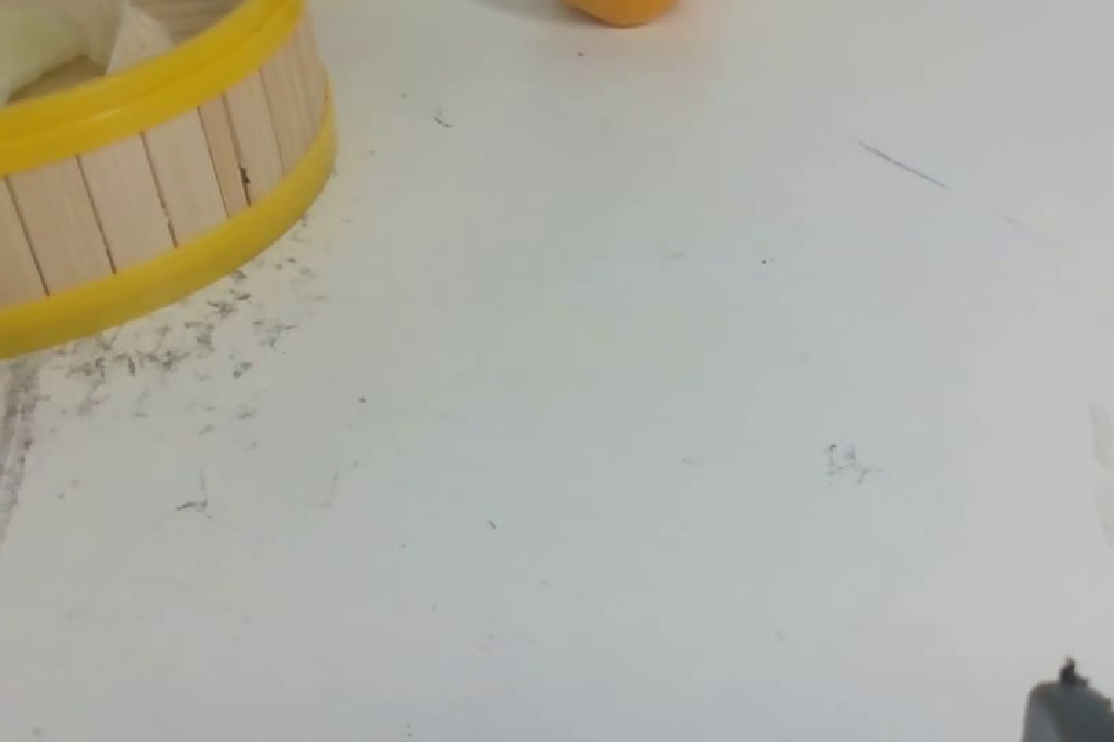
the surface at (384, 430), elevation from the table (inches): 0.0
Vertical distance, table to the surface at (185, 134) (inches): 1.9
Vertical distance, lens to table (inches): 8.5
